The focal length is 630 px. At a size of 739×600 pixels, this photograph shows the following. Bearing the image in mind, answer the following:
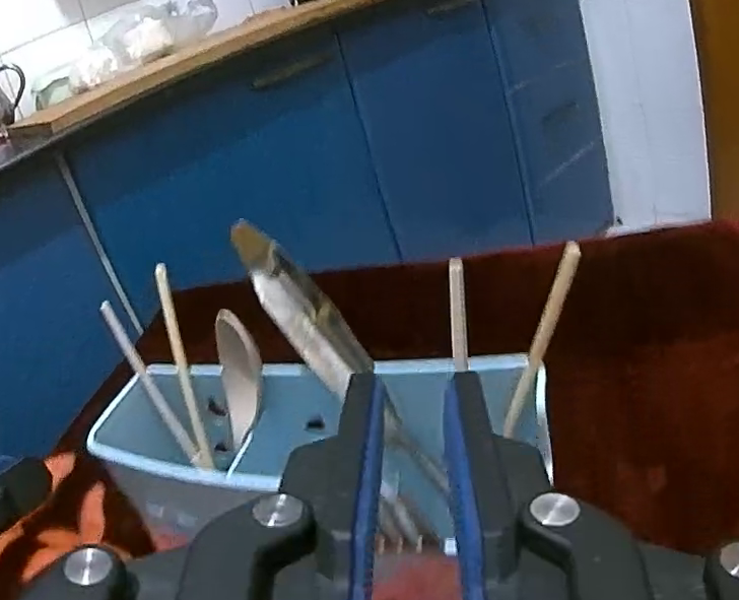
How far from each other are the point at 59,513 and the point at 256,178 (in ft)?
1.936

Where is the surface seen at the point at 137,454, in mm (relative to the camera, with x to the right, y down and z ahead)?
(-112, 76, 282)

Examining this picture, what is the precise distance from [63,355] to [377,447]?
2.479ft

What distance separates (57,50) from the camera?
3.477 ft

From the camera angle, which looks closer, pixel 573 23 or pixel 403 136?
pixel 403 136

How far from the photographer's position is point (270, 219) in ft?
2.993

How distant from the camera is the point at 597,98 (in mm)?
1483

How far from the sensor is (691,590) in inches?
2.58

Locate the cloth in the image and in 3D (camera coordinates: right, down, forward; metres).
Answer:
(711, 393), at (0.187, 0.056, 0.306)

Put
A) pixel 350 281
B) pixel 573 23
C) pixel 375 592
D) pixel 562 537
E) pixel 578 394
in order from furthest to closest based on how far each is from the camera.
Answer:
pixel 573 23 > pixel 350 281 > pixel 578 394 > pixel 375 592 > pixel 562 537

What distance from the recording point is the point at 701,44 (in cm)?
103.6

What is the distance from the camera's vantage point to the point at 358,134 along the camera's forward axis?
3.243 ft

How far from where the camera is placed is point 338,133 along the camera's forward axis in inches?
37.77

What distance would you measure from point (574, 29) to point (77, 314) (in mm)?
1254

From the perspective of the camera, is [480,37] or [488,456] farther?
[480,37]

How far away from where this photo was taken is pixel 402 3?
97.3 centimetres

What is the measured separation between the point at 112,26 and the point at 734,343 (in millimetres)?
1242

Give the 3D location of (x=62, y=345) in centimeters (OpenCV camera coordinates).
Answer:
(-39.7, 6.7, 73.6)
